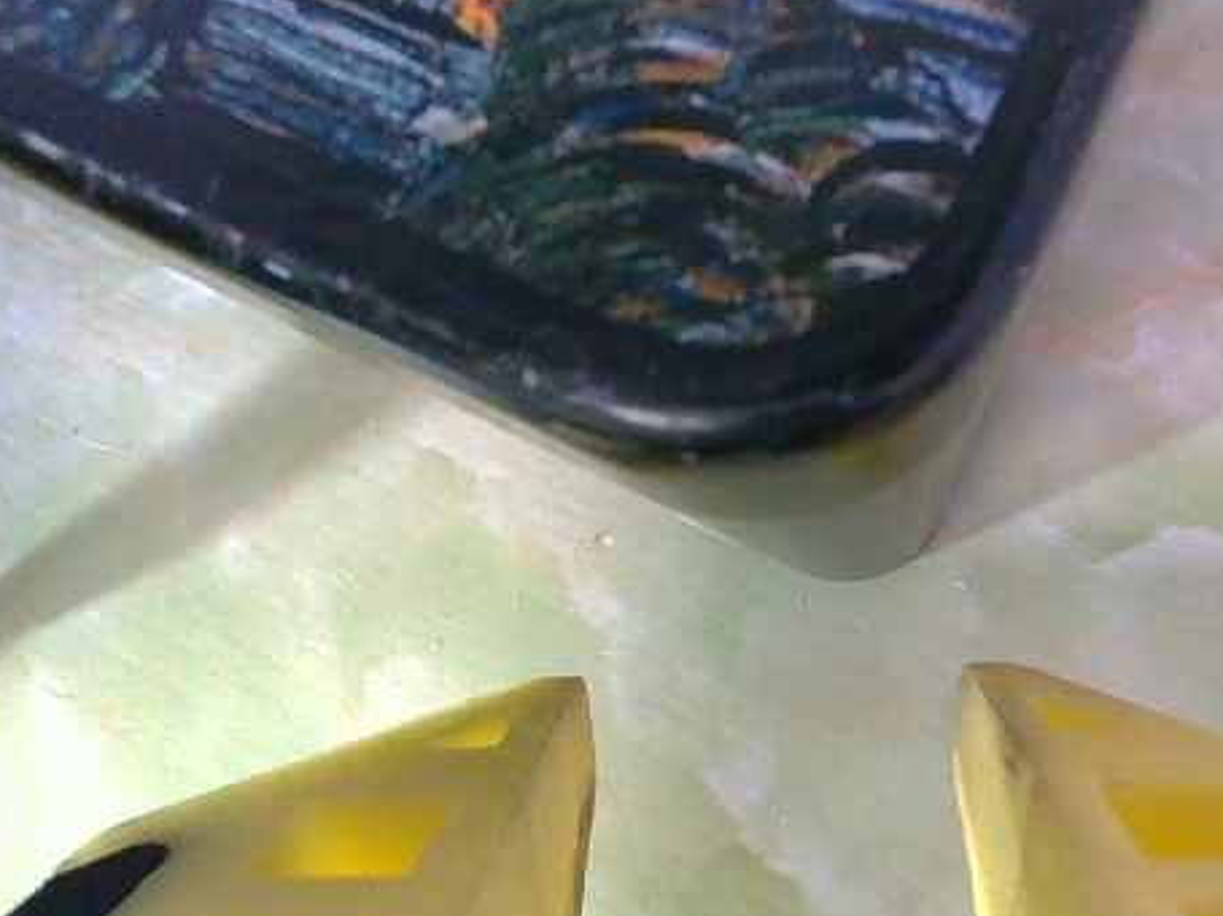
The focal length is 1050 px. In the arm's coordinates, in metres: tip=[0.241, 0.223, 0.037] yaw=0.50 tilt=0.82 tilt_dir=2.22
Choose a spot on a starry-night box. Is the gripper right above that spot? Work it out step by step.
Starry-night box: at (585, 68)
Going straight down, the gripper lands at: (813, 721)
Gap right in the picture ≈ -0.005 m
Gap up in the picture ≈ 0.041 m
Picture right, in the arm's axes = (cos(yaw), sin(yaw)) = (cos(0.50), sin(0.50)) = (0.878, 0.479)
Picture up, in the arm's axes = (-sin(yaw), cos(yaw)) = (-0.479, 0.878)
Move = gap right × picture right + gap up × picture up = -0.005 × (0.878, 0.479) + 0.041 × (-0.479, 0.878) = (-0.024, 0.034) m
Target = tip + move = (0.241, 0.223) + (-0.024, 0.034) = (0.217, 0.257) m
Length of the move = √((-0.024)² + 0.034²) = 0.042 m
Lined up (within 0.02 m)? 0.042 ≥ 0.02, so no
